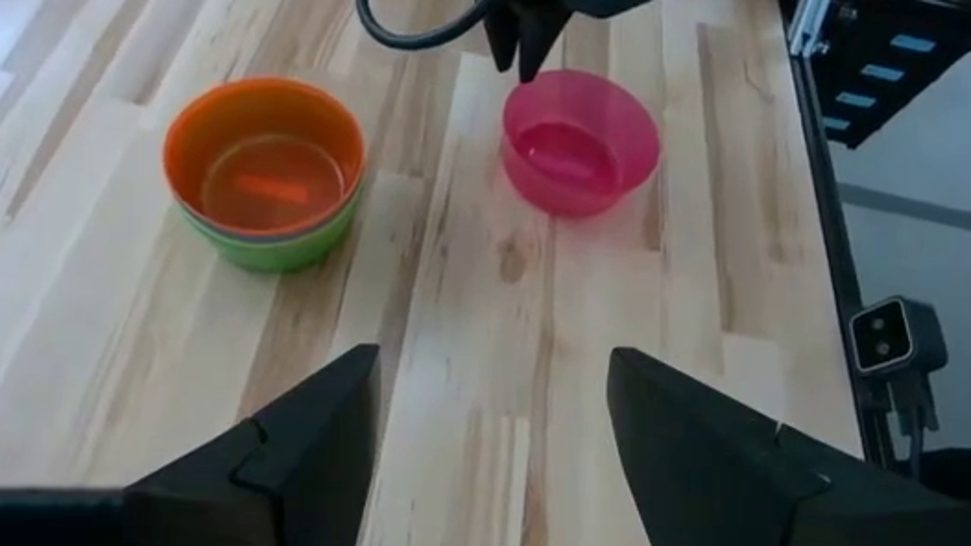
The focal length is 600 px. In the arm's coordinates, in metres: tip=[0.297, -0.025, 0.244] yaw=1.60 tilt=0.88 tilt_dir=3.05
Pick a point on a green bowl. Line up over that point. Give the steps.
Green bowl: pixel (275, 257)
Where the gripper would land: (406, 537)
Offset right in the picture ≈ -0.088 m
Offset up in the picture ≈ 0.156 m
Picture right, in the arm's axes = (cos(yaw), sin(yaw)) = (cos(1.60), sin(1.60)) = (-0.029, 1.000)
Picture up, in the arm's axes = (-sin(yaw), cos(yaw)) = (-1.000, -0.029)
Move = offset right × picture right + offset up × picture up = -0.088 × (-0.029, 1.000) + 0.156 × (-1.000, -0.029) = (-0.153, -0.093) m
Goal = tip + move = (0.297, -0.025) + (-0.153, -0.093) = (0.144, -0.118) m
Length of the move = √((-0.153)² + (-0.093)²) = 0.179 m
Lined up before moving (within 0.02 m)? 0.179 ≥ 0.02, so no
